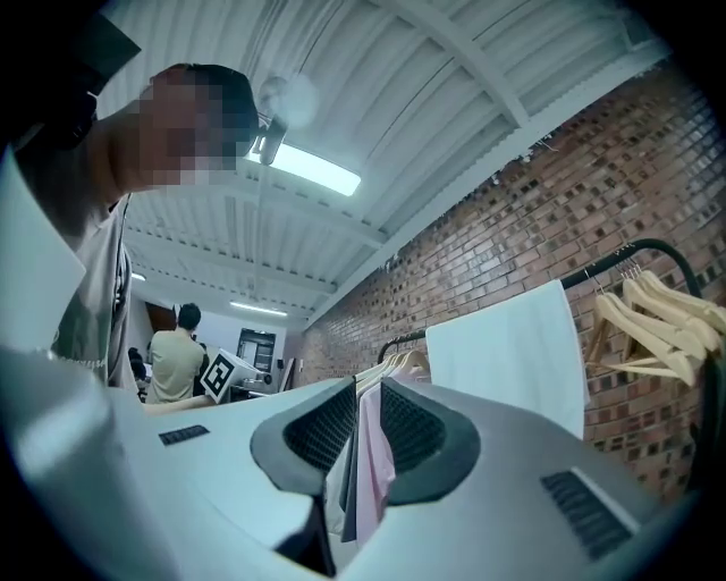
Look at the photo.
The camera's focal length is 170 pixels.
Tell me the distance between the camera and the spot at pixel (x=289, y=330). Measure in feet.
12.6 ft
Tell me the distance between the camera and the spot at pixel (x=235, y=245). Measure in feet.
6.6 ft
Tell me the distance between the camera and the spot at pixel (x=213, y=310). Measure in feet.
10.2 ft
Tell me the distance between the camera and the spot at pixel (x=490, y=325). Measure in feet.
1.3 ft
Tell me the distance between the camera and the spot at pixel (x=520, y=272). Measure in feet.
2.1 ft
